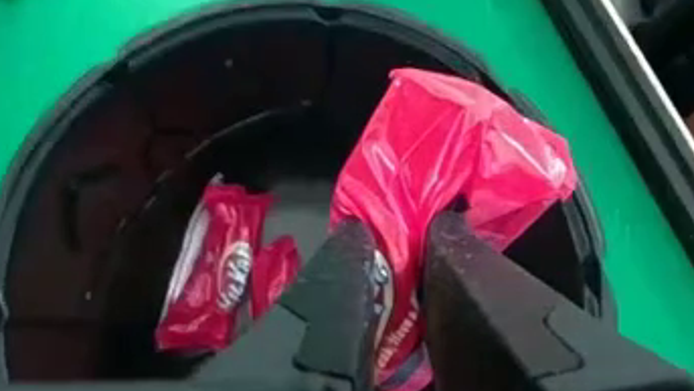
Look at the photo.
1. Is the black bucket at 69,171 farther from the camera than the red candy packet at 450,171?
yep
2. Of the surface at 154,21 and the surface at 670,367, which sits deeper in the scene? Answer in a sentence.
The surface at 154,21 sits farther back.
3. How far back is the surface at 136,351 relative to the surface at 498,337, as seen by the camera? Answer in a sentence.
The surface at 136,351 is 0.188 m farther back.
